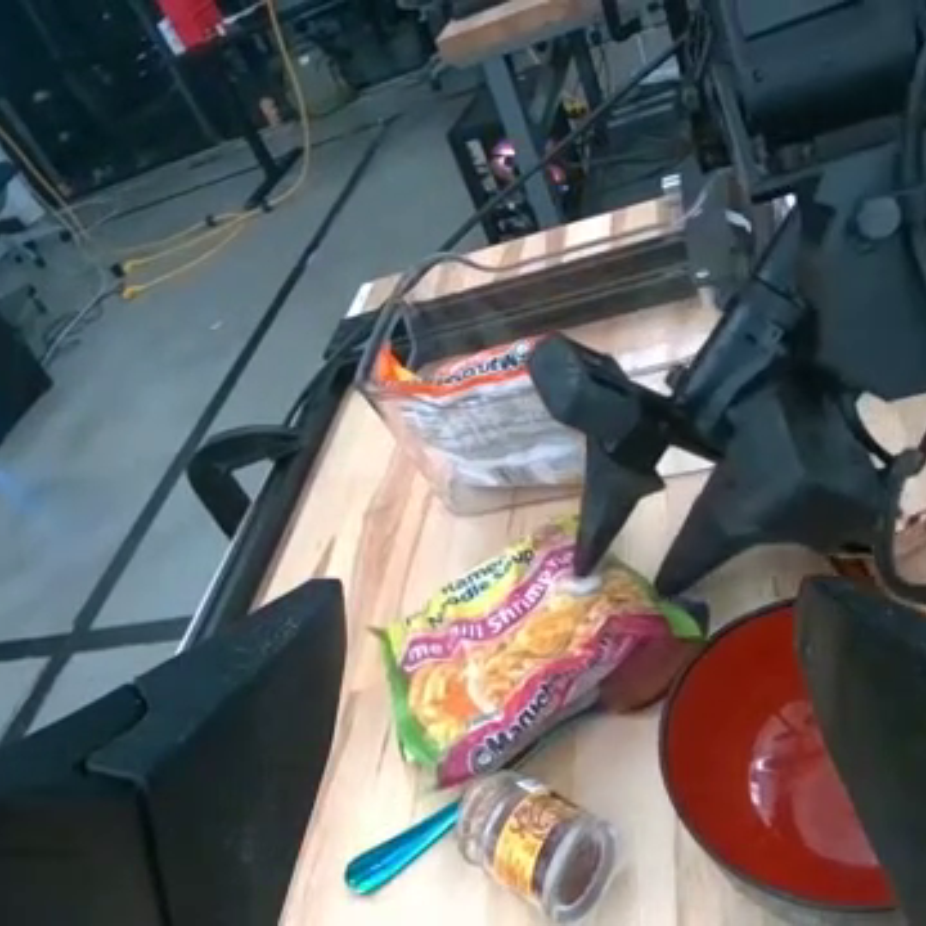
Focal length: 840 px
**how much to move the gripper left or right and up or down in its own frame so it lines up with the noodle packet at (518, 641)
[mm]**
left by 7 mm, then down by 148 mm

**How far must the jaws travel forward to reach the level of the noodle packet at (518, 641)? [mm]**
roughly 236 mm

